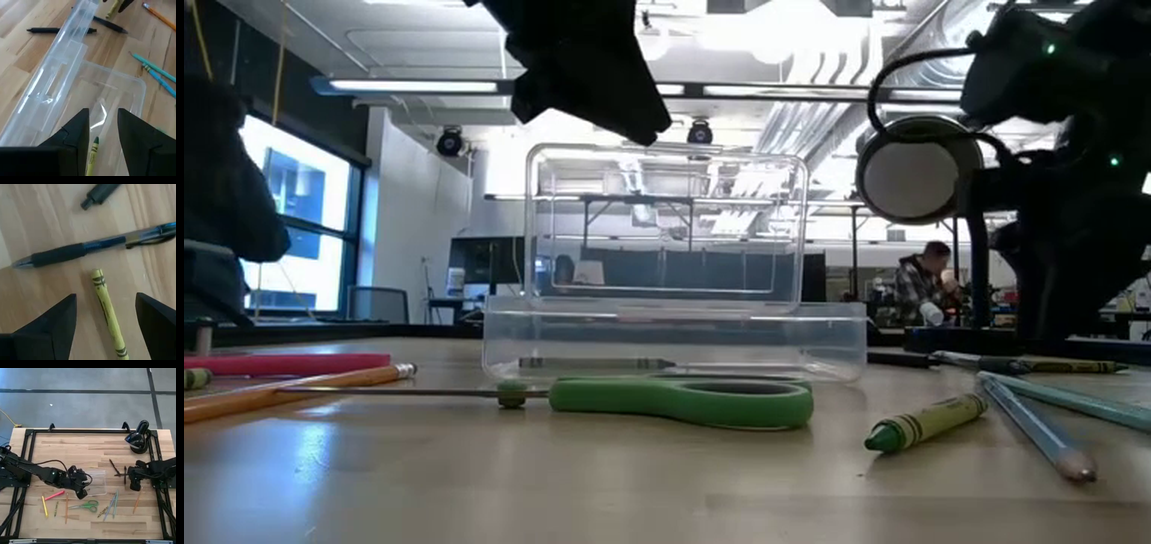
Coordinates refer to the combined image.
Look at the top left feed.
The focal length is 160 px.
Measured from the fingertips, the green-tipped crayon at (92, 152) is 15.0 centimetres away.
